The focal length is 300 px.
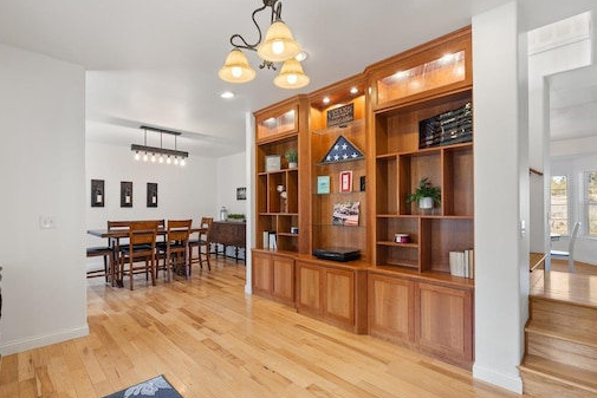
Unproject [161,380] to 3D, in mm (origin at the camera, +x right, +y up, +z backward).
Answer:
(-1024, -1353, -2122)

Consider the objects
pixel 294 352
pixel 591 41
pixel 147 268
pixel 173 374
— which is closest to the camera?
pixel 173 374

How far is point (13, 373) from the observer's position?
6.91 ft

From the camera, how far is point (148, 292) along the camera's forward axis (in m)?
4.35

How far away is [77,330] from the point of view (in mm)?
2751

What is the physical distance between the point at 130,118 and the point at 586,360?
5.71 m

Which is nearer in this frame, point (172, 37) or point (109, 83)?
point (172, 37)

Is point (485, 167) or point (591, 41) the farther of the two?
point (591, 41)

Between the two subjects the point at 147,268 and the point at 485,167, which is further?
the point at 147,268

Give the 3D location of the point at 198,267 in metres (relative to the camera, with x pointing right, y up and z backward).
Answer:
(-2.19, -1.48, -6.32)

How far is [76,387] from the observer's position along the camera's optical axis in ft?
6.52

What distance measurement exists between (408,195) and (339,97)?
1466 mm

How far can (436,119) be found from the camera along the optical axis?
115 inches

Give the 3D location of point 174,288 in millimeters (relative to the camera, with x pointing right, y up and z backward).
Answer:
(-1971, -1419, -4574)

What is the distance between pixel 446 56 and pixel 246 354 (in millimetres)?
3073

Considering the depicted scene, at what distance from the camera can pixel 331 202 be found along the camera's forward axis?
3904 millimetres

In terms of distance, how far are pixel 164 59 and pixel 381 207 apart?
8.55 feet

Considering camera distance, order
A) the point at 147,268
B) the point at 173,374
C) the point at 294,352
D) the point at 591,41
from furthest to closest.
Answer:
the point at 147,268 → the point at 591,41 → the point at 294,352 → the point at 173,374

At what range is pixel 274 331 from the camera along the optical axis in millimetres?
3084

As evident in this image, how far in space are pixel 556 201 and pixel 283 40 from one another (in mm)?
8326

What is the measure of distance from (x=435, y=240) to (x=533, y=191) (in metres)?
1.95

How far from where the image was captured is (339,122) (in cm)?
367

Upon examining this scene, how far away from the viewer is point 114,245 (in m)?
4.69
